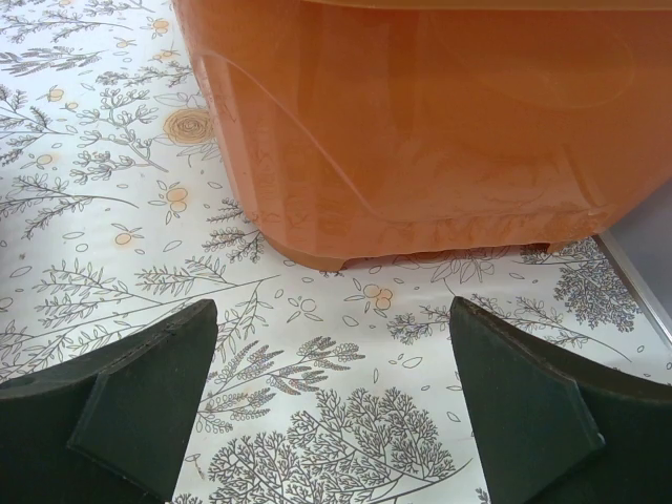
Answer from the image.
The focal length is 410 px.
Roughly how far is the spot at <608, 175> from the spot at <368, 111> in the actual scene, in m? 0.124 meters
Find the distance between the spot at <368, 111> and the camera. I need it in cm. 13.3 centimeters
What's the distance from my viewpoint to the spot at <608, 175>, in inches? 7.3 inches
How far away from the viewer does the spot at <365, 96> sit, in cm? 12.7 centimeters
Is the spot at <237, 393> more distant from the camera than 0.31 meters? No
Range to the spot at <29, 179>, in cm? 25.7 centimeters
